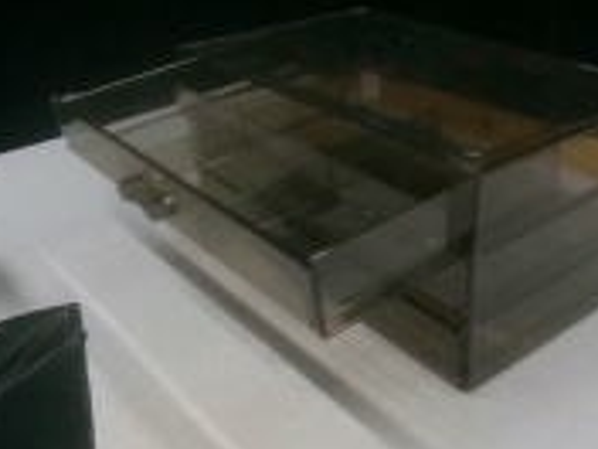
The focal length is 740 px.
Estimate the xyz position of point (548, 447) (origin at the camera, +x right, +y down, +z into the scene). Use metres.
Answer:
(0.099, 0.088, 0.279)

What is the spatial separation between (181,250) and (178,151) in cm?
5.7

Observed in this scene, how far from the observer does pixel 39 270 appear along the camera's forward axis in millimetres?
438

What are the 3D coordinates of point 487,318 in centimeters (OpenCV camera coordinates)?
(7.8, 3.9, 29.8)

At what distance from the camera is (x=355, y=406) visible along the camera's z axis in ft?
1.024

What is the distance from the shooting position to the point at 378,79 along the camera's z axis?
0.475 metres

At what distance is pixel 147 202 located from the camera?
12.29 inches

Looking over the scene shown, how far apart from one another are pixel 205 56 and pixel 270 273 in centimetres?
21.1

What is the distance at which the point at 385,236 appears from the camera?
0.251 m

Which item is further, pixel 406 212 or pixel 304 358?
pixel 304 358

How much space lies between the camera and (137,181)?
326 mm

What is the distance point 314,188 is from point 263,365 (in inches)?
3.36

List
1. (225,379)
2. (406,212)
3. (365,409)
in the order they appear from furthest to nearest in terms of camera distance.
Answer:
(225,379) > (365,409) > (406,212)

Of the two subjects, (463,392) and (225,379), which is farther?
(225,379)

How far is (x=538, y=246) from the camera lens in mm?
302

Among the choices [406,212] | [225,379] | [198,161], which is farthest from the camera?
[198,161]

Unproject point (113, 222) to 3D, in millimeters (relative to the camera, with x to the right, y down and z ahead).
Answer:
(-115, 0, 481)

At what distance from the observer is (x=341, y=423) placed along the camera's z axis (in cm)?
30.5

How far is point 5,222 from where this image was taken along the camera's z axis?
0.493m

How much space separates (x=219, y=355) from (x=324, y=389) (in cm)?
5.8

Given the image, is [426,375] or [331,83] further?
[331,83]

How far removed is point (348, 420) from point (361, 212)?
0.089m

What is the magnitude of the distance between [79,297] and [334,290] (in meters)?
0.210
